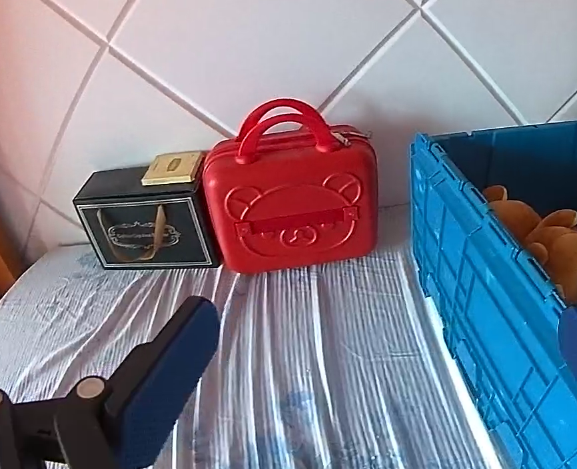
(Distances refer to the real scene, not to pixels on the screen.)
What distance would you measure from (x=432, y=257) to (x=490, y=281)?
0.17 meters

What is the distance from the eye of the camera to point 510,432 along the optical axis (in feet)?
1.13

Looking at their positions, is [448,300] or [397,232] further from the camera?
[397,232]

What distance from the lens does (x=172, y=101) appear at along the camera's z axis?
745mm

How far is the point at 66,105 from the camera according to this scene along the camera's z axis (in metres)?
0.74

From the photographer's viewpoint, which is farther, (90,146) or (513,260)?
(90,146)

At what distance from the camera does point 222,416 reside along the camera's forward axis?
0.56 m

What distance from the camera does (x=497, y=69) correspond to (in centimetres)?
70.6

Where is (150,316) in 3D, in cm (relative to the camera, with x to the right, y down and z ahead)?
(-26.5, 15.6, 73.6)

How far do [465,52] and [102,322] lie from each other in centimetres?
88.4

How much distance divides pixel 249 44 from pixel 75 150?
44.6 cm

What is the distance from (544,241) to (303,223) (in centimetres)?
40.8

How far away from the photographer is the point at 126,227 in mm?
766

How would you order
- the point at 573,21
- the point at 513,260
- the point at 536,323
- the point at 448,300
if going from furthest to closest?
the point at 573,21 → the point at 448,300 → the point at 513,260 → the point at 536,323

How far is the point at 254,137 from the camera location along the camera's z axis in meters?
0.64

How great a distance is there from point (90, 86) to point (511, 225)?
778 mm

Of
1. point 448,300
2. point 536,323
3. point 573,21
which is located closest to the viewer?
point 536,323

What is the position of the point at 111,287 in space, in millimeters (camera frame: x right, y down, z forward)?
(-378, 118, 807)

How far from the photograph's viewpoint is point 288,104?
67.2cm

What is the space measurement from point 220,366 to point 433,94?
644 mm

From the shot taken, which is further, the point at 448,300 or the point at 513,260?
the point at 448,300

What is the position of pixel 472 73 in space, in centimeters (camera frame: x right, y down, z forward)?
(36.1, -32.3, 71.5)

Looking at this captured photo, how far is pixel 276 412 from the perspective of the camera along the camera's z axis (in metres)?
0.56
